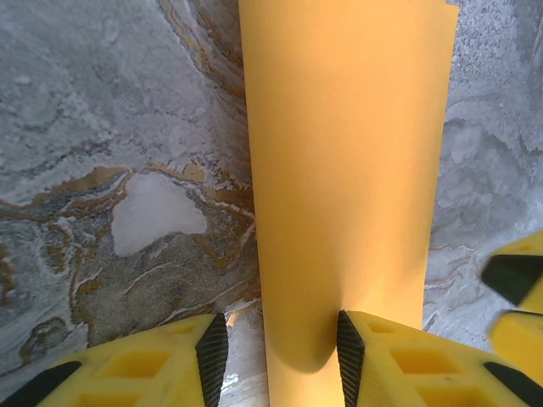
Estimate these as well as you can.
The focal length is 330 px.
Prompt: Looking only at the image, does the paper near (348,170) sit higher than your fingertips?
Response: Yes.

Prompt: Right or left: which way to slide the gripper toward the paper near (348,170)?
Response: Right.

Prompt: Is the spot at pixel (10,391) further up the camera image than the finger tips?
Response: No.

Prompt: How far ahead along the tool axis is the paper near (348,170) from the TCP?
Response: About 14 mm.

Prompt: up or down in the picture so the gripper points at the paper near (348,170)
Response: Up.

